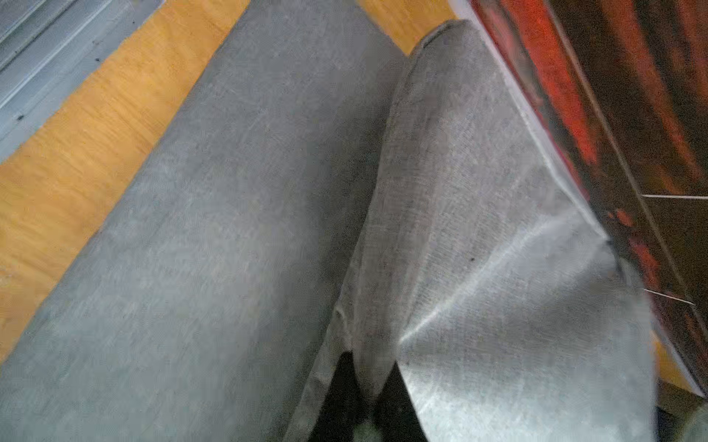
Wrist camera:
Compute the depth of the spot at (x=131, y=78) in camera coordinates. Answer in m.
0.141 m.
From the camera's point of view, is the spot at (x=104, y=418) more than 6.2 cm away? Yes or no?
Yes.
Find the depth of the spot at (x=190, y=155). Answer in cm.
14.7 cm.
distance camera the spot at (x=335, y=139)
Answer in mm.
170 mm.
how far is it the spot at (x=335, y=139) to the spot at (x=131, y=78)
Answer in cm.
12.0 cm.
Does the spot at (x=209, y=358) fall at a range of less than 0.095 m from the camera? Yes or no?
No.
